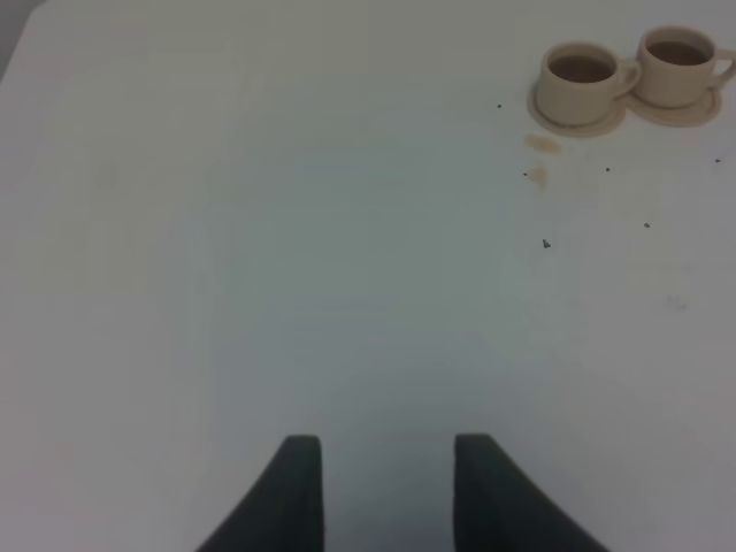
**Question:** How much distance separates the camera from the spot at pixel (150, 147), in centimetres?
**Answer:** 52.0 centimetres

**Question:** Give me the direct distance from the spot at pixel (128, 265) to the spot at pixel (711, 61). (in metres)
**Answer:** 0.413 metres

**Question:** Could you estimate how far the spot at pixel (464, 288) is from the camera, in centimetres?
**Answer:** 43.0 centimetres

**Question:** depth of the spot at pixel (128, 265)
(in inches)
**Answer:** 17.8 inches

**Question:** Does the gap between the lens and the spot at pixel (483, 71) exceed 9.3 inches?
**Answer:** yes

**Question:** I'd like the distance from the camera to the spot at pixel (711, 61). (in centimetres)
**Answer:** 47.9 centimetres

